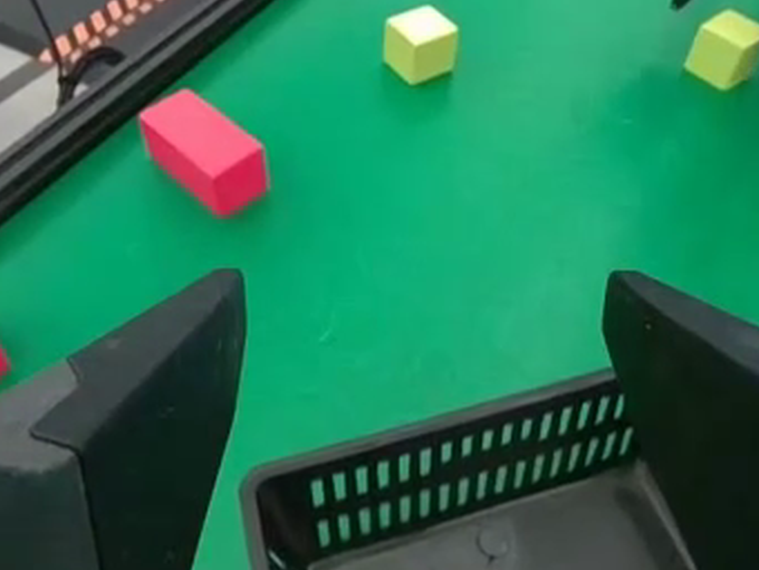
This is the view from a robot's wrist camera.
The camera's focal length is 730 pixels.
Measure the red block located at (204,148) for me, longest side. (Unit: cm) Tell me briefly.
7.0 cm, roughly.
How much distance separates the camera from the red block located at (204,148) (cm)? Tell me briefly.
That's 34.1 cm.
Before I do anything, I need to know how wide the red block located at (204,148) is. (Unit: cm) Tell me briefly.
My estimate is 3.8 cm.
